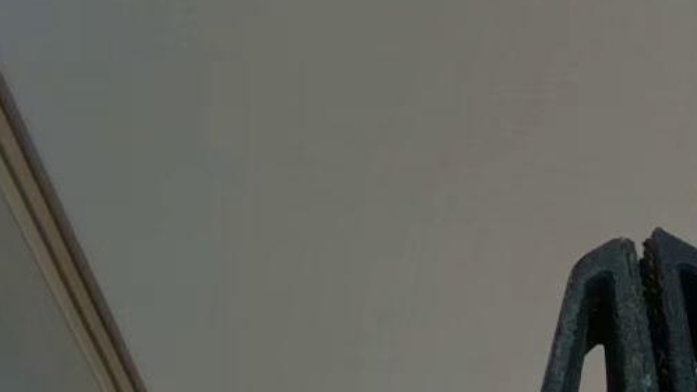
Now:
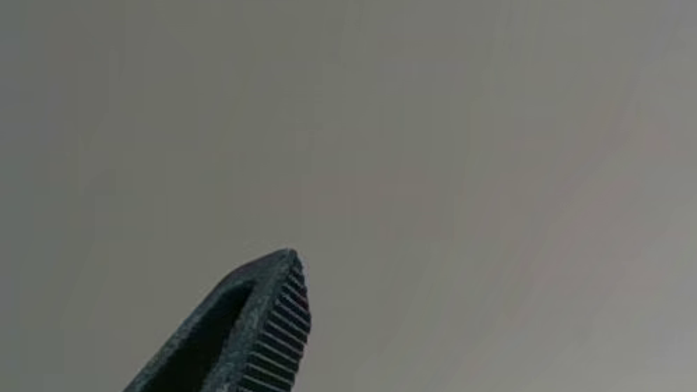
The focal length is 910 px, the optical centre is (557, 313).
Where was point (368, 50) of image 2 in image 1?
out of view
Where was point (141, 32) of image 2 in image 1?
out of view
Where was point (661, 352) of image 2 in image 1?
out of view
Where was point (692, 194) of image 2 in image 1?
out of view
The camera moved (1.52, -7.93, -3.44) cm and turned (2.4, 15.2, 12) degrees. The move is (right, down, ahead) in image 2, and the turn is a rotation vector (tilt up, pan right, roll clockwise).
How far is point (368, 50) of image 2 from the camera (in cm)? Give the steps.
In image 1: out of view, so can't triangulate
Estimated depth: about 51.8 cm
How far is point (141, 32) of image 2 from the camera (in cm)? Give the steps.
In image 1: out of view, so can't triangulate
Estimated depth: about 48.4 cm
